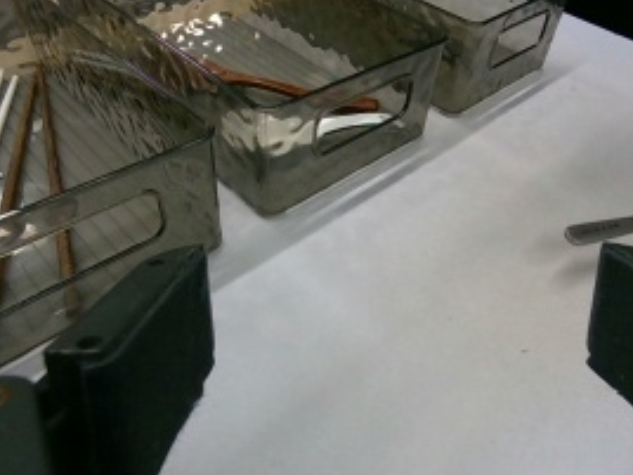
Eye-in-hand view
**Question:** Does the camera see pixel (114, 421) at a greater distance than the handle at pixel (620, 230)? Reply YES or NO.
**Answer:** NO

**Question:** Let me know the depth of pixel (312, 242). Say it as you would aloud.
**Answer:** thirty centimetres

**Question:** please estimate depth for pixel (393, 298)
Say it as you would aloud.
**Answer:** twenty-seven centimetres

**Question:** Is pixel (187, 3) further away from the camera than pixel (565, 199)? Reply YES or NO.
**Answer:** YES

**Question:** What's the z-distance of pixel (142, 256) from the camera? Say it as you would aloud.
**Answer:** twenty-five centimetres

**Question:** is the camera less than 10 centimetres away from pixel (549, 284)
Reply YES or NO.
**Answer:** NO

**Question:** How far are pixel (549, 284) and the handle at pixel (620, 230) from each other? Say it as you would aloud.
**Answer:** six centimetres

